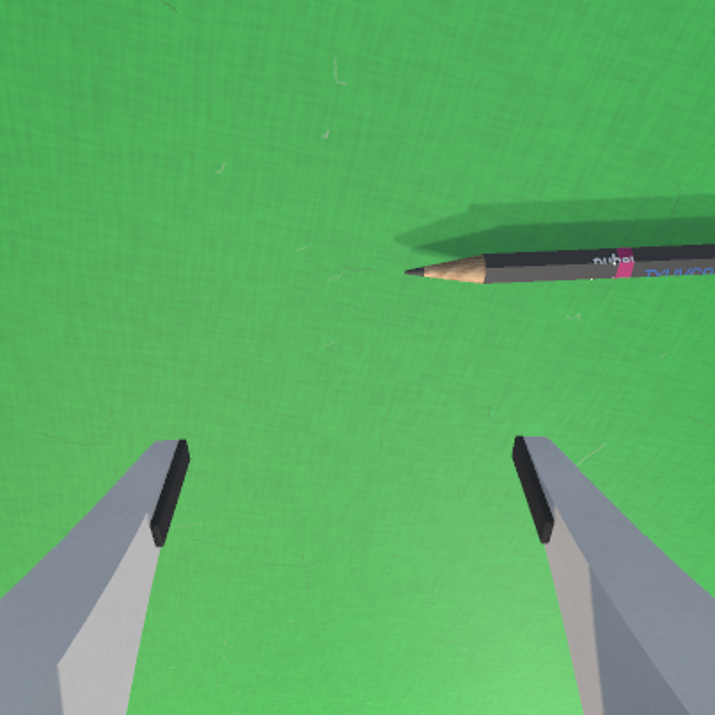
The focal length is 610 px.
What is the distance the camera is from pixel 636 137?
184 mm

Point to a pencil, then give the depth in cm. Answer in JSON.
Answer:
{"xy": [641, 261], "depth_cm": 19.6}

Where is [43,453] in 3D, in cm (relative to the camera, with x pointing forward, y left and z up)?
(24.9, 13.2, -4.0)

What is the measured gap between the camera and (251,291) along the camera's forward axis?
0.209 m

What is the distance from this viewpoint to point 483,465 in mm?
262

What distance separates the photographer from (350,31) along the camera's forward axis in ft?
0.543

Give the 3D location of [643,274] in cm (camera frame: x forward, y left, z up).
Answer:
(19.9, -9.2, 2.6)

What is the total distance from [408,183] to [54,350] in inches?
5.49

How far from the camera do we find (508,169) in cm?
18.8

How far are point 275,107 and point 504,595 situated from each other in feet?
0.872

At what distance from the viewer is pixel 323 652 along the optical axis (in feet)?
1.144

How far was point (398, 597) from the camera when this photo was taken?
0.318 metres

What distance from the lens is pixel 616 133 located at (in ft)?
0.602

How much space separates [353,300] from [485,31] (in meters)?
0.088
